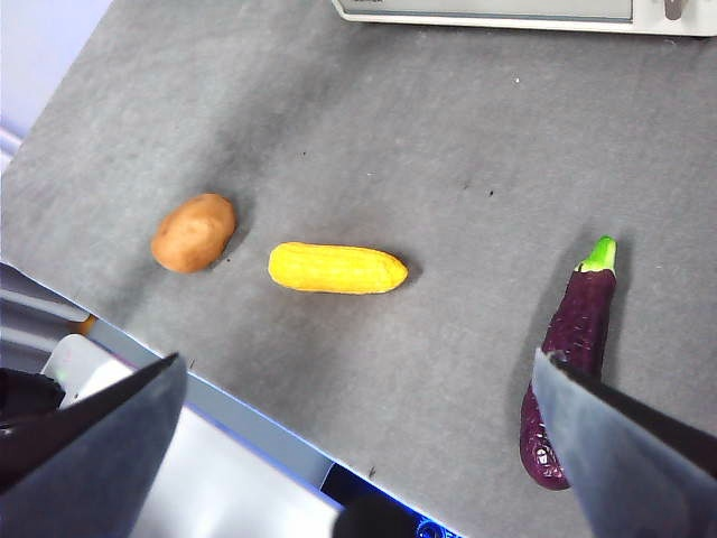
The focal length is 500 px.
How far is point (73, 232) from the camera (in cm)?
66.8
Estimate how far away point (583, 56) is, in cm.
44.5
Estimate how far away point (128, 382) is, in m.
0.107
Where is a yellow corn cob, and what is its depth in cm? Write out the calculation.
Position in the image: (299, 266)
Edges: (269, 264), (407, 274)
Span in the image = sqrt((407 - 269)**2 + (274 - 264)**2) = 138 px
Physical span ~ 12.7 cm
Distance = focal length * physical span / span in the image = 500 * 12.7 / 138 = 46.0 cm
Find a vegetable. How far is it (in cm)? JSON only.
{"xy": [578, 324], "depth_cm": 33.9}
